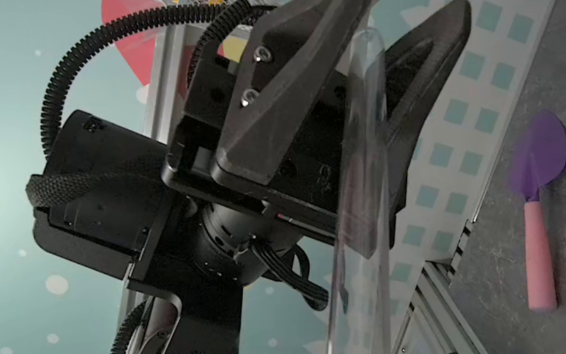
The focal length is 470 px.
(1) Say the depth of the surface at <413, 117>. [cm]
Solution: roughly 17.5 cm
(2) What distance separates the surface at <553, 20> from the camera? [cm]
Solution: roughly 52.7 cm
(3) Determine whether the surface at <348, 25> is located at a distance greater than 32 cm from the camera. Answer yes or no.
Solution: no
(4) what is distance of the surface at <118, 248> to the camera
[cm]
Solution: roughly 27.1 cm
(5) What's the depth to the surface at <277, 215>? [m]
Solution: roughly 0.215 m
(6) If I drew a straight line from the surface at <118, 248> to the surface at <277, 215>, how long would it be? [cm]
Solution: roughly 10.5 cm
